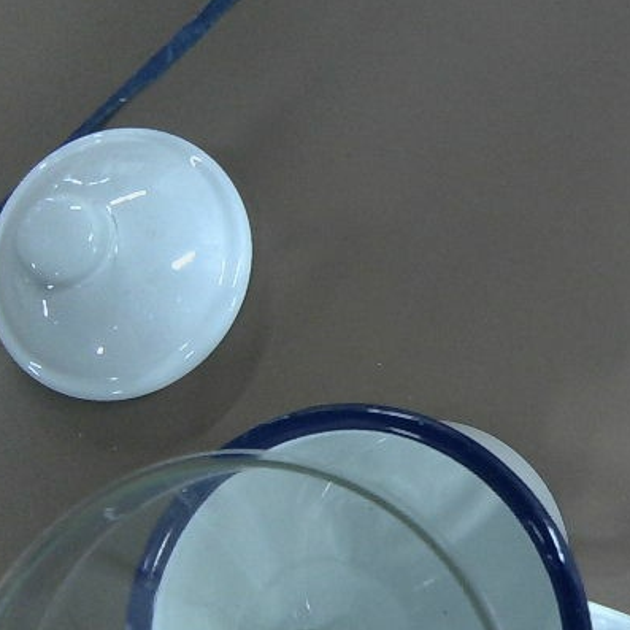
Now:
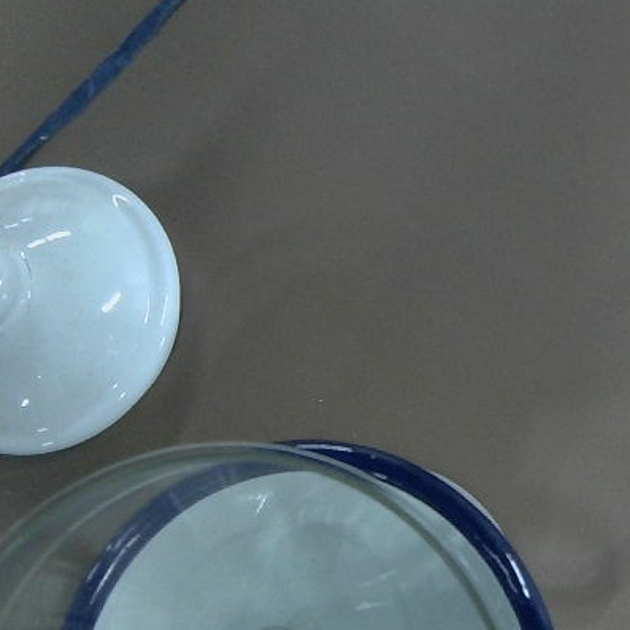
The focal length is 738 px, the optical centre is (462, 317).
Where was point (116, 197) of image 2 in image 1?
[193, 159]
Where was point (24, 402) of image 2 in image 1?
[99, 350]
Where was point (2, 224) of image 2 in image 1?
[84, 182]
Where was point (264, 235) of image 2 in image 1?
[331, 204]
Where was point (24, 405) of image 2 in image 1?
[99, 353]
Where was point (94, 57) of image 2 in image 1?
[173, 25]
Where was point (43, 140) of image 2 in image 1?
[122, 102]
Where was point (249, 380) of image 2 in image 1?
[313, 340]
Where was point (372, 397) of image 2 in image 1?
[429, 362]
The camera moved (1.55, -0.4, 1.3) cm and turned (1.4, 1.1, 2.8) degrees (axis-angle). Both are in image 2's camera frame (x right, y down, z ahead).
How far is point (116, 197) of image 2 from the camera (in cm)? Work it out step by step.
Match in image 1: (193, 159)
Lens distortion: small
With the camera's turn undone = (193, 159) rotated by (-1.4, -1.1, -2.8) degrees = (171, 190)
Parallax in x = 171 - 116 = 55 px
Pixels from centre = 171 - 462 = -291 px
Depth = (focal length * move right - pixels from centre * move ahead) / parallax = (738 * 1.55 - (-291) * 1.3) / 55 = (1143.9 - (-378.3)) / 55 = 1522.2 / 55 = 27.7 cm
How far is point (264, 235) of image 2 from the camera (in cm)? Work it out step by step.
Match in image 1: (331, 204)
Lens distortion: small
With the camera's turn undone = (331, 204) rotated by (-1.4, -1.1, -2.8) degrees = (312, 229)
Parallax in x = 312 - 264 = 48 px
Pixels from centre = 312 - 462 = -150 px
Depth = (focal length * move right - pixels from centre * move ahead) / parallax = (738 * 1.55 - (-150) * 1.3) / 48 = (1143.9 - (-195)) / 48 = 1338.9 / 48 = 27.9 cm
